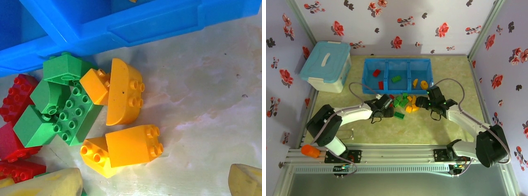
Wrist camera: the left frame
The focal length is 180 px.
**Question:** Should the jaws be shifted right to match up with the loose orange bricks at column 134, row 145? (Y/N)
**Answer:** N.

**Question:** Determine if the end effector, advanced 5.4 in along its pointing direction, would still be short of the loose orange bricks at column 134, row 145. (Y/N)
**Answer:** N.

